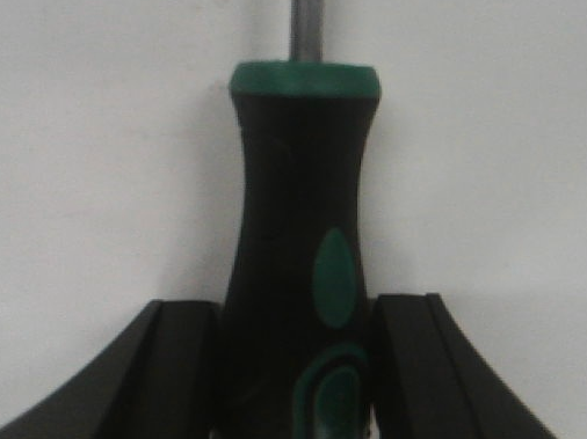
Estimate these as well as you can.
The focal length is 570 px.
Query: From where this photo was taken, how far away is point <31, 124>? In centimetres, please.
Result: 12.2
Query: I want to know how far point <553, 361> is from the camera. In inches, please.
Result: 5.6
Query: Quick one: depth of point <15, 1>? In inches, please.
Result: 4.5
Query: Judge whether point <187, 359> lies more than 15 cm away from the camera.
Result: Nope
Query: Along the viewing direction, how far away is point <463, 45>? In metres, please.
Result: 0.112
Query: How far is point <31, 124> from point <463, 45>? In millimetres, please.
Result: 91
